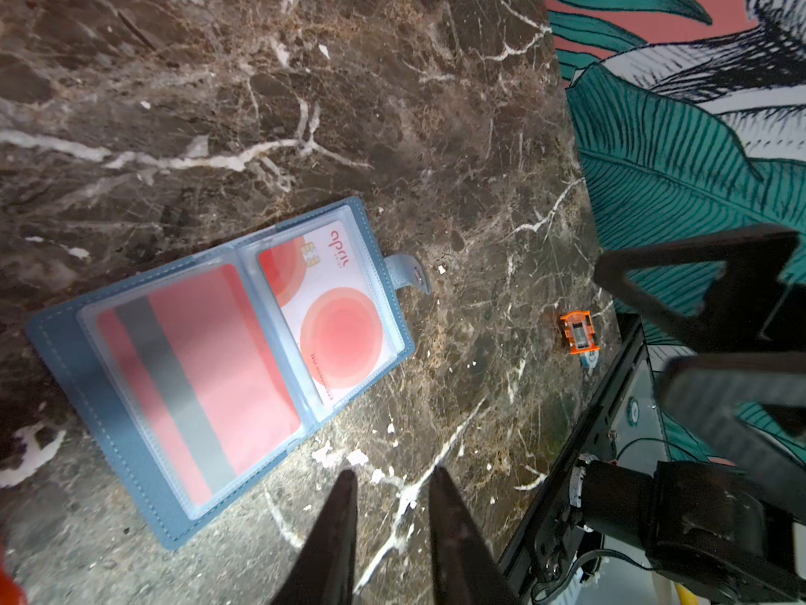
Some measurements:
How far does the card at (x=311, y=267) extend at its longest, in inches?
It measures roughly 3.4 in.
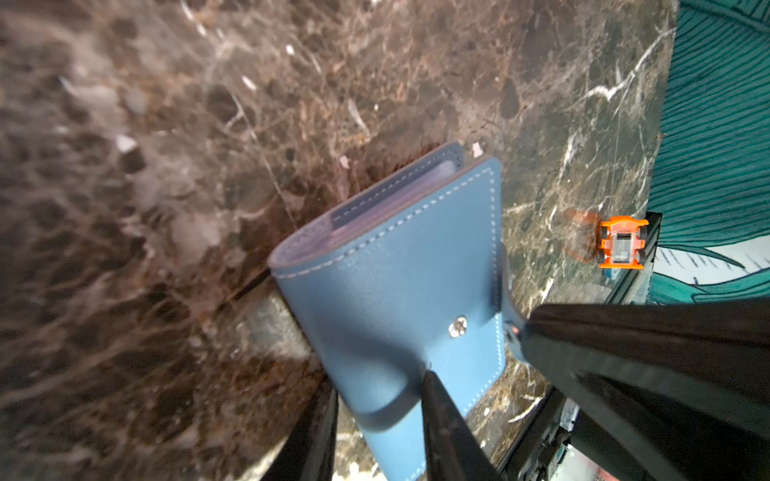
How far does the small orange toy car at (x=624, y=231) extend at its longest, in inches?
It measures roughly 1.8 in.
